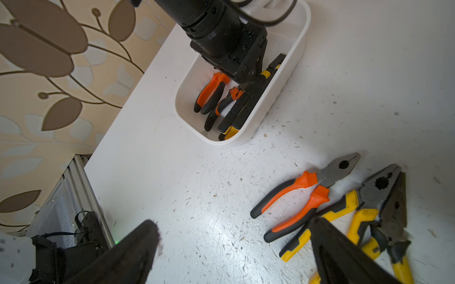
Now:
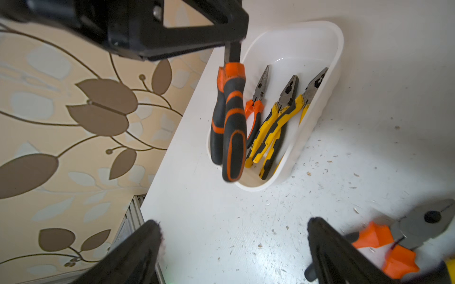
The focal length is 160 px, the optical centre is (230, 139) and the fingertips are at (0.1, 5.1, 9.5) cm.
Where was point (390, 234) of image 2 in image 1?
[316, 178]
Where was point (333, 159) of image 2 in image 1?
[286, 124]
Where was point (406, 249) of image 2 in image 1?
[324, 187]
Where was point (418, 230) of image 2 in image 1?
[333, 173]
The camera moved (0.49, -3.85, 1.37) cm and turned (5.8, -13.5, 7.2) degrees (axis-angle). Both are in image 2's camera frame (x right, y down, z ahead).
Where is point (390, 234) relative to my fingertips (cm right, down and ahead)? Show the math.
Match in image 1: (316, 178)
Lens distortion: small
Without the rotation = (316, 178) rotated by (-5.8, 13.5, -7.2) degrees = (383, 188)
Shift in y = 188 - 234 = -46 px
Pixels from centre = 188 - 139 = 49 px
Depth = (focal length * move down - pixels from centre * move ahead) / shift = (160 * (-3.85) - 49 * 1.37) / (-46) = (-616 - 67.13) / (-46) = -683.13 / (-46) = 14.9 cm
Right of the camera ≈ 14.9 cm
Down from the camera ≈ 8.4 cm
From the fingertips = (right, down, depth) - fingertips = (14.9, 8.4, 14.9) - (0.1, 5.1, 9.5) = (14.8, 3.3, 5.4) cm
If I closed now, would that point be between the fingertips? no
